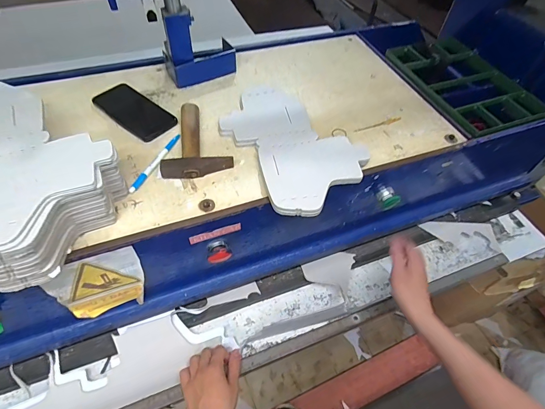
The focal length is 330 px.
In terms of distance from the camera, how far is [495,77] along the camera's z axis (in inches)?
28.71

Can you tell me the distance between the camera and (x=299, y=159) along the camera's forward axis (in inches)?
21.03

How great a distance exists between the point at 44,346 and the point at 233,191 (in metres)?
0.405

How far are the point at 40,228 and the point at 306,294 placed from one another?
0.497 m

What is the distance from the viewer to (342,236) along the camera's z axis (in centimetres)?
67.9

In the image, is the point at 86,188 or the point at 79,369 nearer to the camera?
the point at 86,188

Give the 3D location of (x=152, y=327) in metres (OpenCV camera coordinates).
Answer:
(-0.224, 0.230, 0.608)

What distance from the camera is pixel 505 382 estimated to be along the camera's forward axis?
0.423m

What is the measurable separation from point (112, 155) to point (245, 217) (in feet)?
0.669

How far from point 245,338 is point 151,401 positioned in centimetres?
18.9

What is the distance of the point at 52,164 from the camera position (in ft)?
1.341

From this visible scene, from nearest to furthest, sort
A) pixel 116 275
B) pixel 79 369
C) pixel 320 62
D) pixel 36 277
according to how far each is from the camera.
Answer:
pixel 36 277
pixel 116 275
pixel 79 369
pixel 320 62

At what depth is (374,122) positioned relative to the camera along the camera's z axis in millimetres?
626

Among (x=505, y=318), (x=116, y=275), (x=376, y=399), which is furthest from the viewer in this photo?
(x=505, y=318)

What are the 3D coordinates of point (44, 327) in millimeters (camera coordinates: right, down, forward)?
(-363, 195, 520)

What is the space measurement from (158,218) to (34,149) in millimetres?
178

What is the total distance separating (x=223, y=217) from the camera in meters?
0.485

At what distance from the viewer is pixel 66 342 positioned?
554 mm

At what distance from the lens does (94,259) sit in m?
0.444

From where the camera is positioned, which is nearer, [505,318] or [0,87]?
[0,87]

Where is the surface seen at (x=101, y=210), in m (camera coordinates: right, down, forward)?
(-0.226, 0.008, 0.433)

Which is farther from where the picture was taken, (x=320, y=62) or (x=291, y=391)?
(x=291, y=391)

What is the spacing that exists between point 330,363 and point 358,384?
0.178 m
